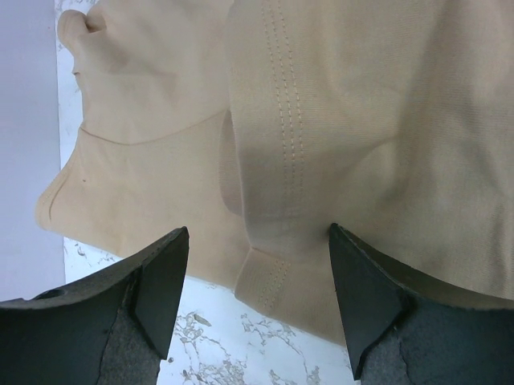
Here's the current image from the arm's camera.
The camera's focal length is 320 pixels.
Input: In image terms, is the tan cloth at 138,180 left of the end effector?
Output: yes
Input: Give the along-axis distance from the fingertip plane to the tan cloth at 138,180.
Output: around 8.7 centimeters
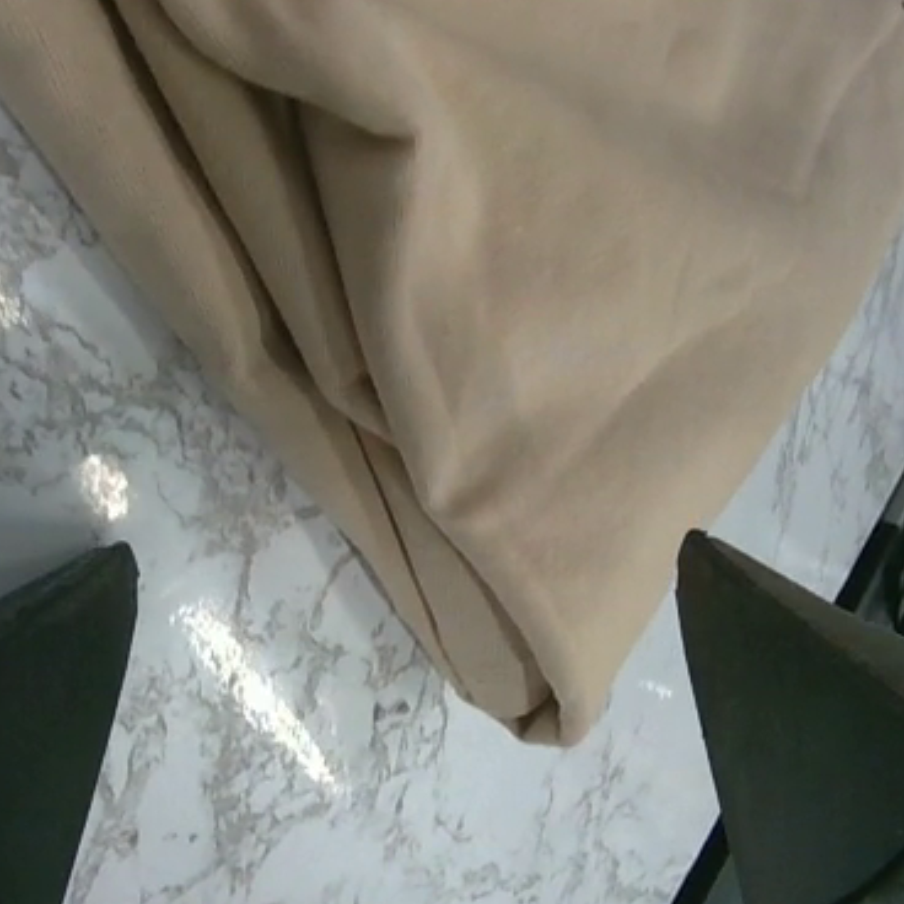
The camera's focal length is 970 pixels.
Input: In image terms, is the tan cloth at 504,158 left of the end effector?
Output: no
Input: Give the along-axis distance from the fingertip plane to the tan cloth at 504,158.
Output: around 5.1 centimeters
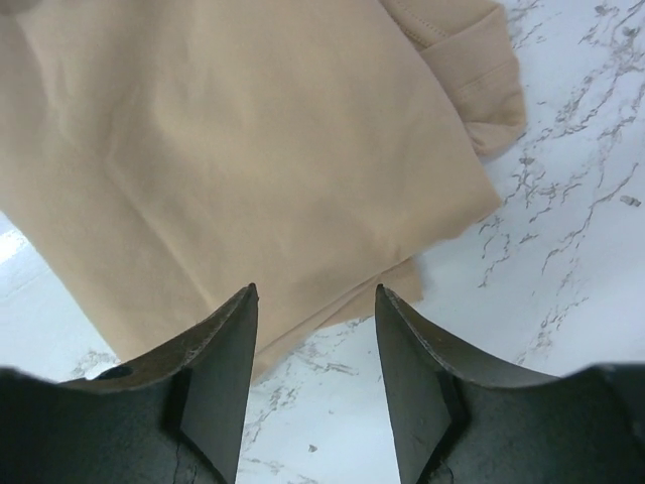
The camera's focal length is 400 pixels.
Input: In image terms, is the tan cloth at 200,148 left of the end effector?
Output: yes
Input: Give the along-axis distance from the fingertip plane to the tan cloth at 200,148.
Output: around 7.6 centimeters
